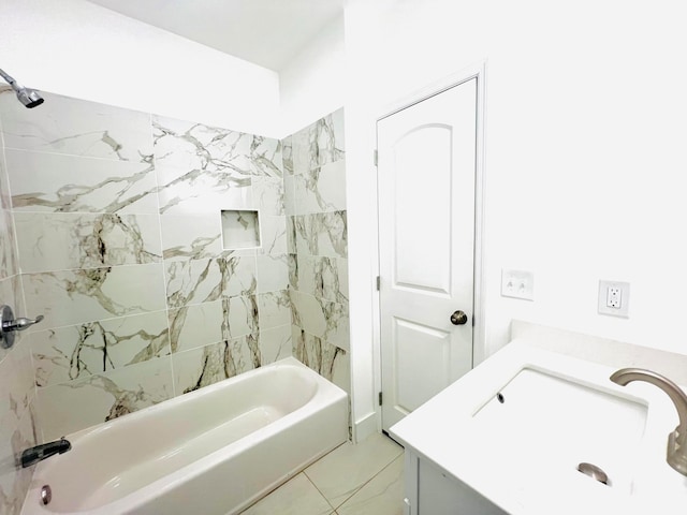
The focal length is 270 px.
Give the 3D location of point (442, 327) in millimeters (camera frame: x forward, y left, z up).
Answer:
(1384, -510, -361)

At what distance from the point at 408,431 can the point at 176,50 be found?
2224 mm

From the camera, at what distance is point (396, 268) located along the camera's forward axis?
1.56 m

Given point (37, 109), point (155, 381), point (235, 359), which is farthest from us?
point (235, 359)

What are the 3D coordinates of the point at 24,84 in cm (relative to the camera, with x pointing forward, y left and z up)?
(122, 145, 79)

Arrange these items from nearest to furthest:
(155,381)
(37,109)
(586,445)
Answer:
(586,445) → (37,109) → (155,381)

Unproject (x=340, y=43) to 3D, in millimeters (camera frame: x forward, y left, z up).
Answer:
(1485, 15, 1181)

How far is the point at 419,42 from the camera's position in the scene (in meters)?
1.31

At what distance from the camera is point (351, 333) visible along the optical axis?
1624mm

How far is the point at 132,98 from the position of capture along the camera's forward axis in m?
1.49

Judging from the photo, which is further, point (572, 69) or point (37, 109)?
point (37, 109)

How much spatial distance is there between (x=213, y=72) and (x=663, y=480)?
248 centimetres

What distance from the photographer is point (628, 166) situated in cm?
84

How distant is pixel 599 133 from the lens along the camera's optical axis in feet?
2.88

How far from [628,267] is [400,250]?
34.8 inches

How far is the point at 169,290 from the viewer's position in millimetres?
1635

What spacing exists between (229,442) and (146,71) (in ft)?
7.39

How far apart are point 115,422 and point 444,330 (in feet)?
6.08

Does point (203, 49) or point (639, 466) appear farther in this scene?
point (203, 49)

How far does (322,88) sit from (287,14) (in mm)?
387

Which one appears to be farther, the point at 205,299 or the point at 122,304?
the point at 205,299

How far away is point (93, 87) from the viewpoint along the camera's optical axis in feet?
4.53

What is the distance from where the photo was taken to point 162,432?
1.59 meters
